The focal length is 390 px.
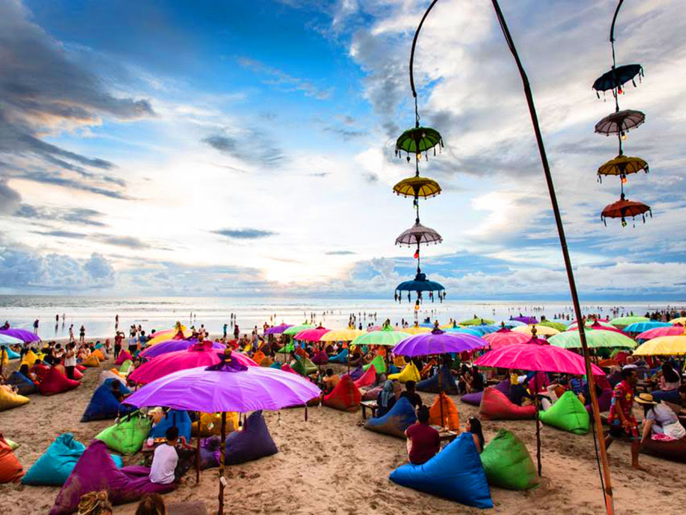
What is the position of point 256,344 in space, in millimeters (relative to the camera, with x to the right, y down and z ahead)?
(-5761, 5809, 25896)

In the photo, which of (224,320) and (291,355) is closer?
(291,355)

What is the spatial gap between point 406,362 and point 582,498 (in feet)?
44.9

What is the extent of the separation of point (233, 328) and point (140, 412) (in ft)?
140

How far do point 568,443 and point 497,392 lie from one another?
7.59 feet

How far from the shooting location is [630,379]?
7.96m

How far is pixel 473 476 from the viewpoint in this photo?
5925 mm

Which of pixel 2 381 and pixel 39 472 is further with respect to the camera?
pixel 2 381

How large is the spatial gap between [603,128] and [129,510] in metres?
13.2

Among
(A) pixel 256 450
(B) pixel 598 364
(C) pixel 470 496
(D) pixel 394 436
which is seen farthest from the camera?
(B) pixel 598 364

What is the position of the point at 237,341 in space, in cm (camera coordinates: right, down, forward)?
(-744, 590, 2730)

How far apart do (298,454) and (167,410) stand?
2.88 m

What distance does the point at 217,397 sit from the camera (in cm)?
376

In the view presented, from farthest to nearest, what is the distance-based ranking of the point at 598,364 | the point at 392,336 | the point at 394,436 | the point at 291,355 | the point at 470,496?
1. the point at 291,355
2. the point at 598,364
3. the point at 392,336
4. the point at 394,436
5. the point at 470,496

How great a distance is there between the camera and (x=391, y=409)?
30.8 ft

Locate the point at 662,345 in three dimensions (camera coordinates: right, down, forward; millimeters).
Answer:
(6354, 1761, 7901)

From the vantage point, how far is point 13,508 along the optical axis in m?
5.85

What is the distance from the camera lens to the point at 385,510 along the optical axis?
583 centimetres

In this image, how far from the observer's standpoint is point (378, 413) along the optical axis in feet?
33.4

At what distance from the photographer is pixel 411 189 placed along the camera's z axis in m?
9.34

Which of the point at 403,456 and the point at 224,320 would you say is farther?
the point at 224,320

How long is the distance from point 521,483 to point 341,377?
6817mm

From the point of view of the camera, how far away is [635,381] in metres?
8.06
